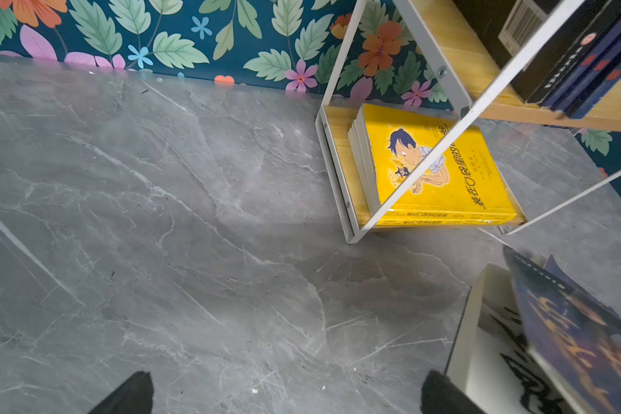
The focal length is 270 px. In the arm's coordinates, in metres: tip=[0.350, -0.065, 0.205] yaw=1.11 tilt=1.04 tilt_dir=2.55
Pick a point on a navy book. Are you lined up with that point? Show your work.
Navy book: pixel (614, 71)
Going straight down, the gripper lands at: (237, 407)
Offset right in the image: about 0.199 m
Offset up in the image: about 0.164 m
Image right, in the arm's axes = (cos(yaw), sin(yaw)) = (cos(1.11), sin(1.11)) = (0.445, 0.896)
Image up, in the arm's axes = (-sin(yaw), cos(yaw)) = (-0.896, 0.445)
Move = offset right * image right + offset up * image up = 0.199 * (0.445, 0.896) + 0.164 * (-0.896, 0.445) = (-0.058, 0.251) m
Target = tip + move = (0.350, -0.065) + (-0.058, 0.251) = (0.292, 0.186) m
Distance to move = sqrt((-0.058)^2 + 0.251^2) = 0.258 m
Lined up (within 0.02 m)? 0.258 >= 0.02, so no
